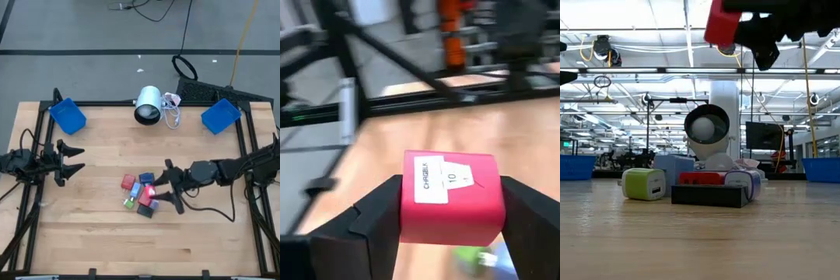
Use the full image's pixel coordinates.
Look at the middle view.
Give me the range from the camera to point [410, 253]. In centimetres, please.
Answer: roughly 30.1 cm
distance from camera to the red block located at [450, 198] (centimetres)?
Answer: roughly 9.1 cm
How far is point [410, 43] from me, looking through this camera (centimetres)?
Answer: roughly 353.2 cm
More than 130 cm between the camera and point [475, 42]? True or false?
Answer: true
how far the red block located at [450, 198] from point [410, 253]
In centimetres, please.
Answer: roughly 24.0 cm
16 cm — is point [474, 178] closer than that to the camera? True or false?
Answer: true
